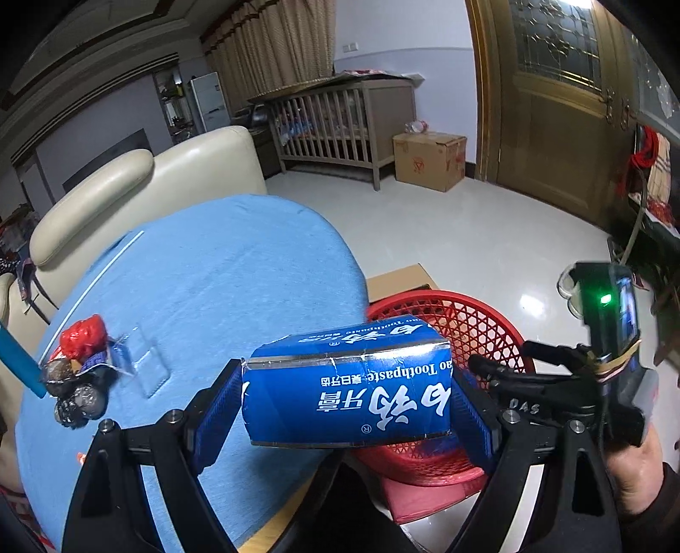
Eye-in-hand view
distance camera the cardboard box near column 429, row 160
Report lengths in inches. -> 63.6 in
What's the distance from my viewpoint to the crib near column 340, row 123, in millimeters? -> 1663 mm
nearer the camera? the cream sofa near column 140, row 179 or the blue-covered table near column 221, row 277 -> The blue-covered table
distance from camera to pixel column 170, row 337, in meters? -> 0.284 m
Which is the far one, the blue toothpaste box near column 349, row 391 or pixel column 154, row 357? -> Pixel column 154, row 357
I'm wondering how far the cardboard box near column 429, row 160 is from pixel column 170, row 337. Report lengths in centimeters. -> 187.4 cm
